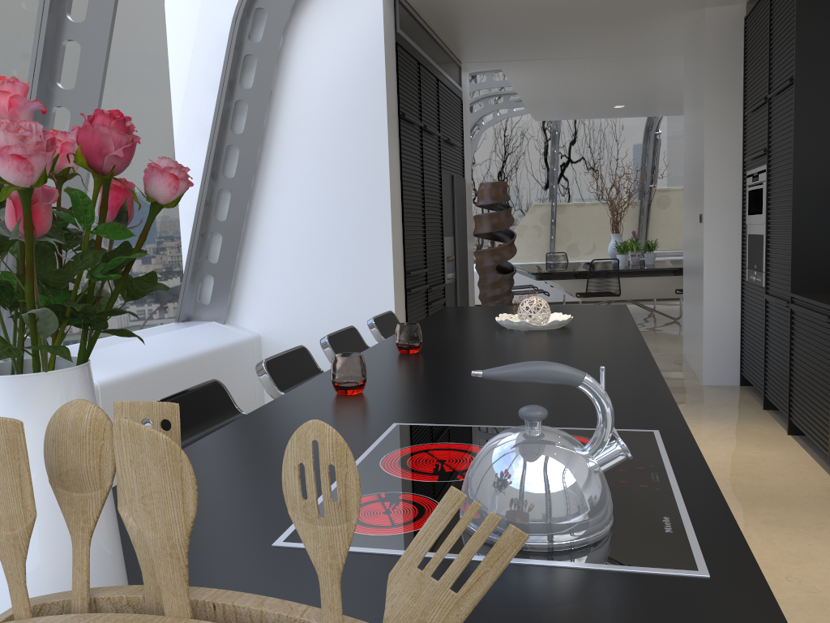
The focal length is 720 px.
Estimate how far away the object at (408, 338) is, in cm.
256.9
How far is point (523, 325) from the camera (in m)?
3.112
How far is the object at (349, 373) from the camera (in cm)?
193.5
